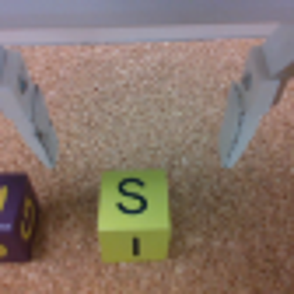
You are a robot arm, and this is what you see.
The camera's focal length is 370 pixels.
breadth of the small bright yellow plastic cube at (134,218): 3.3 centimeters
